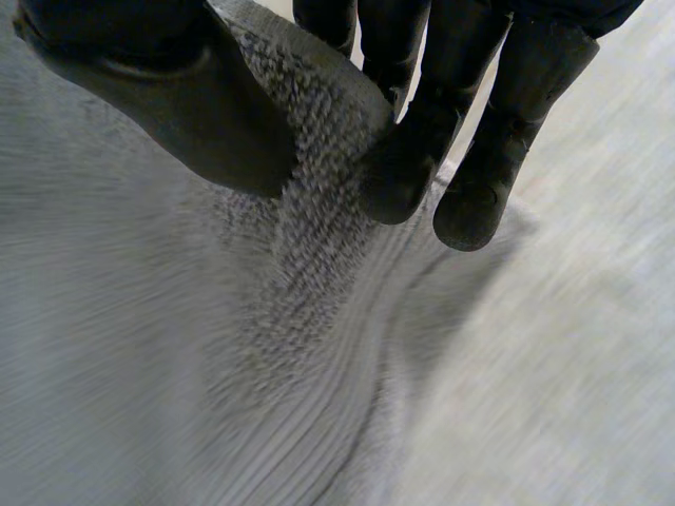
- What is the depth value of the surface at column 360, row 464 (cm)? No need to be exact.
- ~54 centimetres.
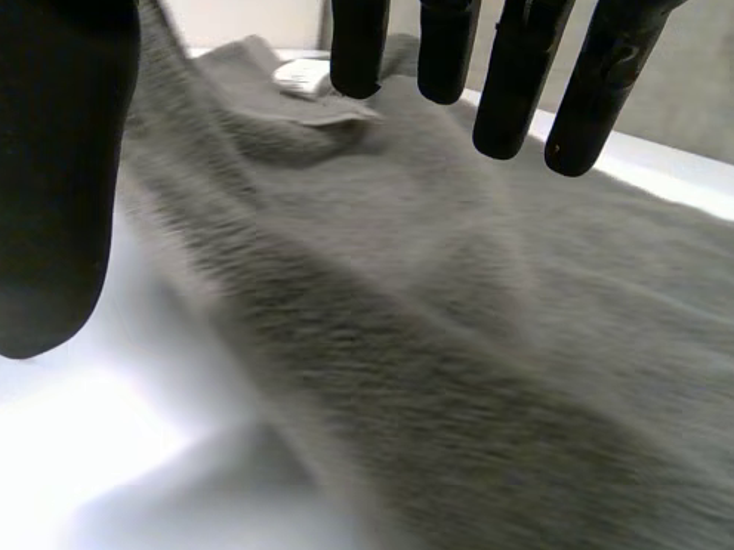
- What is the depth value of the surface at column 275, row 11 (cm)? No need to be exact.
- ~87 centimetres.
